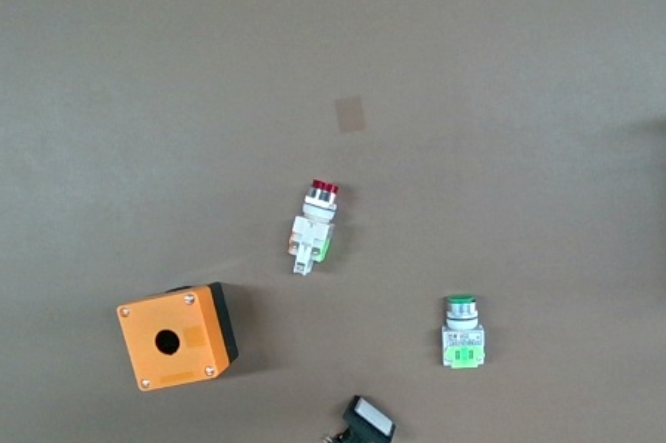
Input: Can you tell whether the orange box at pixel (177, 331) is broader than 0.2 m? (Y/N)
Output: N
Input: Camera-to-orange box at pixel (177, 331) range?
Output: 0.483 m
